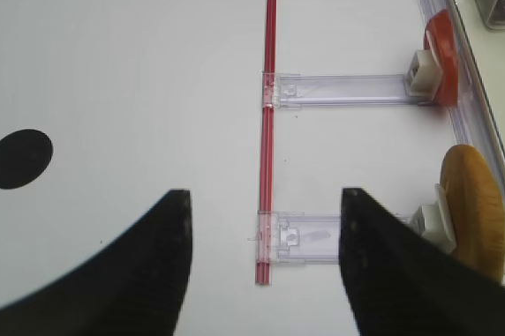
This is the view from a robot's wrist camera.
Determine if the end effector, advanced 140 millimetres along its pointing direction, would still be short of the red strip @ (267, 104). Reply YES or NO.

YES

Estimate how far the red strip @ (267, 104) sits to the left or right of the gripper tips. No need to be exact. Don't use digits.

right six millimetres

